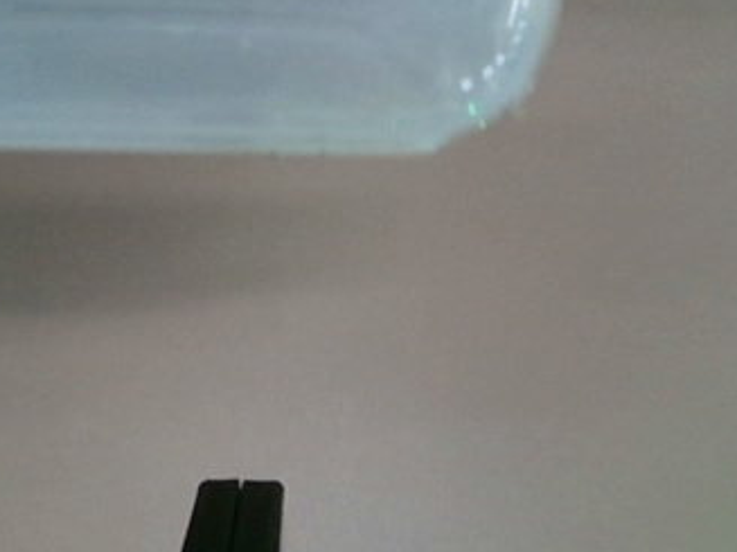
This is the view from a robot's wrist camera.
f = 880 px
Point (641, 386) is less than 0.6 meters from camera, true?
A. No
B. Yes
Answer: B. Yes
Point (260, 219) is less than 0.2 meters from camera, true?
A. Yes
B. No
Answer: B. No
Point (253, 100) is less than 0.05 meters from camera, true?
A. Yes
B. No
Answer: B. No
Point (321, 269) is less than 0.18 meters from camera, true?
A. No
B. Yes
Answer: A. No
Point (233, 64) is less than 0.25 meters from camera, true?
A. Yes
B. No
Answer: A. Yes
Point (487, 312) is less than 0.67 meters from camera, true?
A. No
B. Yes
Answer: B. Yes
